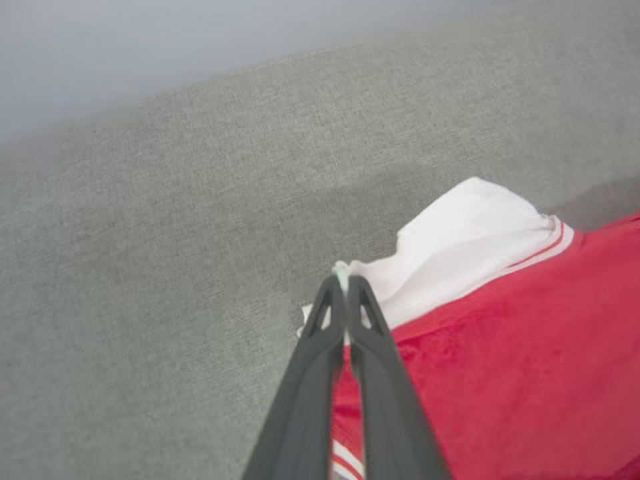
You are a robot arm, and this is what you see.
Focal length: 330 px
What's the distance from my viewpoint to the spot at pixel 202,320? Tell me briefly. Depth: 21.7 centimetres.
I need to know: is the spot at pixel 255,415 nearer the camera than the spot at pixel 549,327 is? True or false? False.
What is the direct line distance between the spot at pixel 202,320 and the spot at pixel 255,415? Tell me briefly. approx 6.8 centimetres
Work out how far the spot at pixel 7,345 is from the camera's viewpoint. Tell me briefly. 21.5 centimetres or so.
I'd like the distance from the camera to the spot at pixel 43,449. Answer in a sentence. That's 20.5 centimetres.
